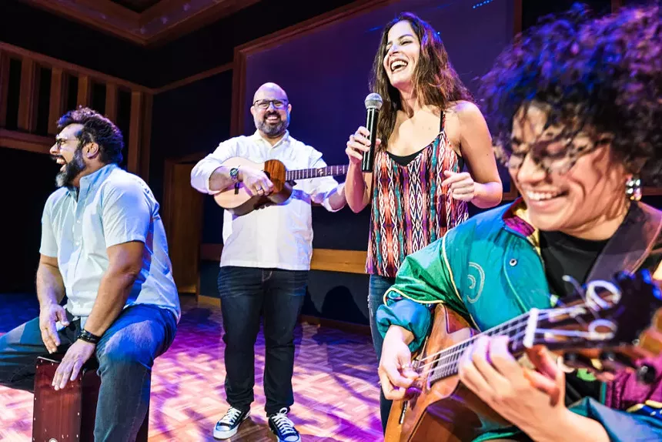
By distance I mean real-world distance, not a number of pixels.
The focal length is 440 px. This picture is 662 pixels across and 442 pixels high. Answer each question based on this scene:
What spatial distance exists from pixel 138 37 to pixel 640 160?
888cm

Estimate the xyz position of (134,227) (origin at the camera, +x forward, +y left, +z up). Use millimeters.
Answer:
(1905, 854, -28)

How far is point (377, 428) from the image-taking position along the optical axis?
2.53 meters

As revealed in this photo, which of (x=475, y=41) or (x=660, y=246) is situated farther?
(x=475, y=41)

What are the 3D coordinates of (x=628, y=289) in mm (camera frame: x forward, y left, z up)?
(554, -376, -87)

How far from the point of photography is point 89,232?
1993 mm

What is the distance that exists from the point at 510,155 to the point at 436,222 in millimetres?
704

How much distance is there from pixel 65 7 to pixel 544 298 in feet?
27.6

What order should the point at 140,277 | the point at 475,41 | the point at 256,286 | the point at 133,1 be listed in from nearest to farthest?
the point at 140,277
the point at 256,286
the point at 475,41
the point at 133,1

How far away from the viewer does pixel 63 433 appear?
5.61 ft

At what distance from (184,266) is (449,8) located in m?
6.12

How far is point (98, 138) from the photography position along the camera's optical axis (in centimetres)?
224

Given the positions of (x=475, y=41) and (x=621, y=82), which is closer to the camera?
(x=621, y=82)

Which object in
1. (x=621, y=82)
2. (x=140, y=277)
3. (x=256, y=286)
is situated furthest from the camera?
(x=256, y=286)

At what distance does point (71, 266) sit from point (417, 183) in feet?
5.42

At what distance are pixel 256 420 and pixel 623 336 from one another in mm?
2394

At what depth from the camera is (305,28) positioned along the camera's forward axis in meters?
5.81

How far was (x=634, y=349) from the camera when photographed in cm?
55

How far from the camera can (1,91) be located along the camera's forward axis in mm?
6477

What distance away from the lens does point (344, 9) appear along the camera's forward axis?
17.6 ft

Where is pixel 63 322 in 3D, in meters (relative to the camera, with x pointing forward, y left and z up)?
(2.04, 1.24, -0.47)

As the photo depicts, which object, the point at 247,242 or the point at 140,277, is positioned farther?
the point at 247,242

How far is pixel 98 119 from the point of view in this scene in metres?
2.30
